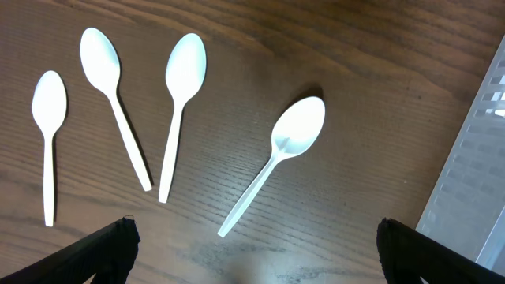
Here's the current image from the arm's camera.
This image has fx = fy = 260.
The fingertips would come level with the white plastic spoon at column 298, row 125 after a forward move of 141 mm.
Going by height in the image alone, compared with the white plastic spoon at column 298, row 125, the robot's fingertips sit lower.
